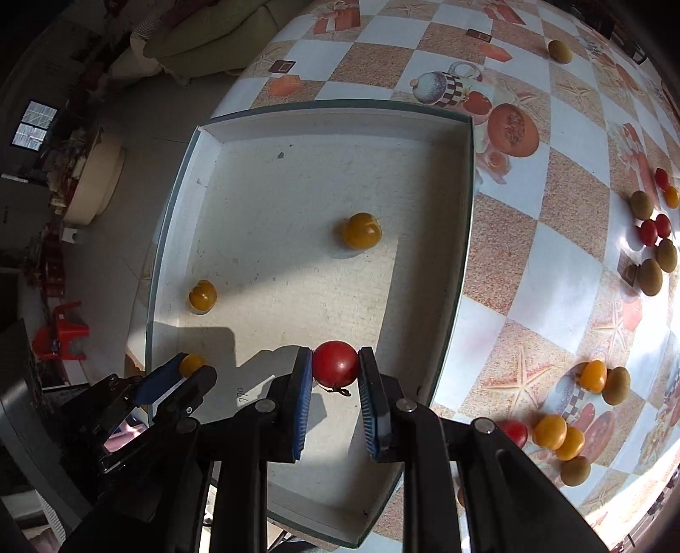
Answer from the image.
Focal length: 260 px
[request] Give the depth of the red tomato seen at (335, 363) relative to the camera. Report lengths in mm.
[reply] Approximately 113mm.
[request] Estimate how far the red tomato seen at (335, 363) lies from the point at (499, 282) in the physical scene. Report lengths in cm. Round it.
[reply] 11cm
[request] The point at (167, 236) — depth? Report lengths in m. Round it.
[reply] The camera is 0.18m from the point at (167, 236).
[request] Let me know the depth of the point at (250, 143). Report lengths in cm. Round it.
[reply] Its depth is about 19cm.
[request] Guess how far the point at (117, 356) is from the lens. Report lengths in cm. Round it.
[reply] 119cm.
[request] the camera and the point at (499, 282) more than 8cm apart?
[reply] Yes
